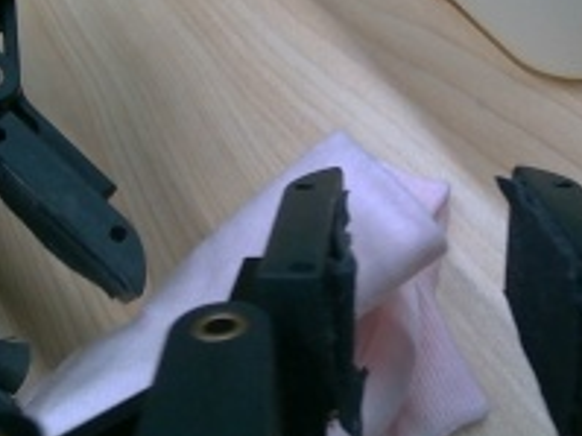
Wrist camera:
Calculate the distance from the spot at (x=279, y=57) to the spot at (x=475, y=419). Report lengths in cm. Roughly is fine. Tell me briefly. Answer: Just about 13cm.
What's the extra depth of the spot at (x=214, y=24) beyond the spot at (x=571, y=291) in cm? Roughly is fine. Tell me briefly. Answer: It's 15cm farther away.
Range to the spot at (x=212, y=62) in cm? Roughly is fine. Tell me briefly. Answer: Looks like 21cm.
